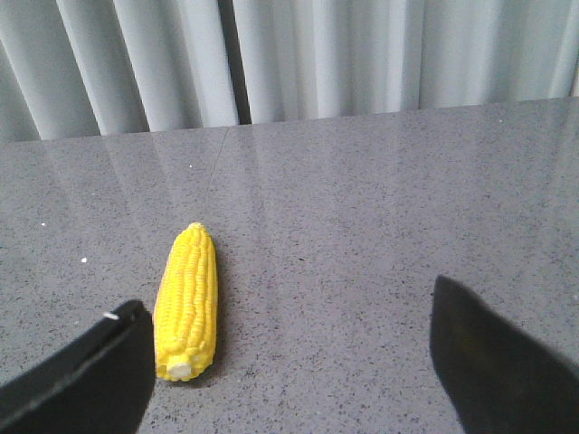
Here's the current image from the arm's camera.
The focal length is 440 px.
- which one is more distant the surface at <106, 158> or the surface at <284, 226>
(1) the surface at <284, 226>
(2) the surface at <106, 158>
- 2
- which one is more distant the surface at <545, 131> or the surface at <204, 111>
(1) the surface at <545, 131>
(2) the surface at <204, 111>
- 2
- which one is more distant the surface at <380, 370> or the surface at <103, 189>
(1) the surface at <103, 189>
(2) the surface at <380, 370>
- 1
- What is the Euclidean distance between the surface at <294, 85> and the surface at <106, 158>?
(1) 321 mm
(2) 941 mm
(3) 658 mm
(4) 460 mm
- 1
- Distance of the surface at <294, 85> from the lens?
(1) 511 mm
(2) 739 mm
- 2
